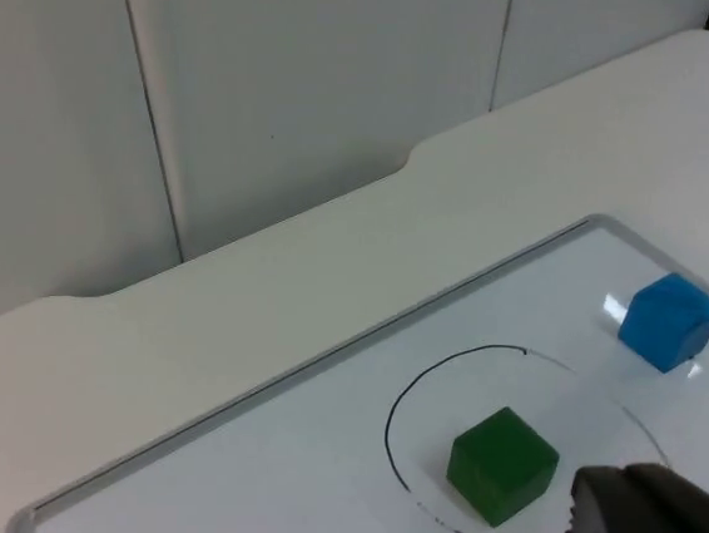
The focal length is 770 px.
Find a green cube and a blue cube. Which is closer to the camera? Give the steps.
Green cube: pixel (501, 465), depth ≈ 49.3 cm
Blue cube: pixel (665, 320), depth ≈ 58.9 cm
Comparison: 49.3 < 58.9
Answer: green cube
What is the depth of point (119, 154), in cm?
65.0
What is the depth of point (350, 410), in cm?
59.1
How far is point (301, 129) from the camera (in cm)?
75.0
